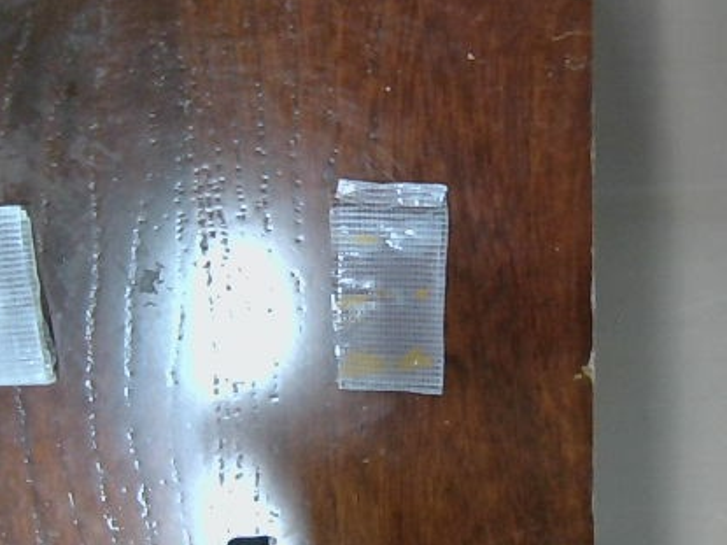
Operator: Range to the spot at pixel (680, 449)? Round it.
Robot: I'd say 17 inches.
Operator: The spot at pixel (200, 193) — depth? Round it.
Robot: The spot at pixel (200, 193) sits about 9 inches away.
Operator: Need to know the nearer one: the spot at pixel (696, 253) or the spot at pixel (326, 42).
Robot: Pretty sure it's the spot at pixel (326, 42).
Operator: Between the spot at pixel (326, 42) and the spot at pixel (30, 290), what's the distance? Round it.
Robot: 4 inches or so.
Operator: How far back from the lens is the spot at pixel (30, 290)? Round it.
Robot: Somewhere near 10 inches.
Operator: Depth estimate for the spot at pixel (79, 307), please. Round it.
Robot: It's 10 inches away.
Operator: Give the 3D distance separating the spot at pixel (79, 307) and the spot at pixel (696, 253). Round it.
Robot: Roughly 12 inches.
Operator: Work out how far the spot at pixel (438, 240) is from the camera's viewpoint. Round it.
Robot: That's 9 inches.
